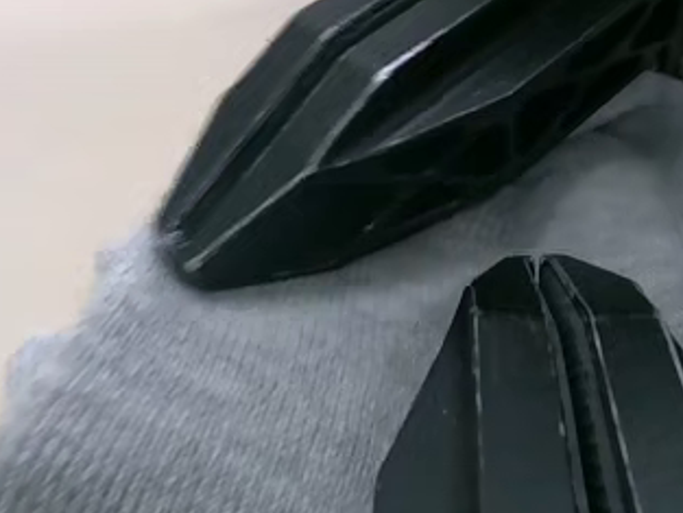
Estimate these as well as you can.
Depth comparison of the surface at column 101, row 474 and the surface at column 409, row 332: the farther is the surface at column 409, row 332.
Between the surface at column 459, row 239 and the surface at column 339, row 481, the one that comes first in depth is the surface at column 339, row 481.
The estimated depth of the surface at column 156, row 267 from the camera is 9.3 cm.
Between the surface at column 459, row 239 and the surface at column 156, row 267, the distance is 3.9 cm.
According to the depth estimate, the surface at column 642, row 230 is 10.6 cm from the camera.
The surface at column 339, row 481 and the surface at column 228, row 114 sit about 5.1 cm from each other.
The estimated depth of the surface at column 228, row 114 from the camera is 10.9 cm.
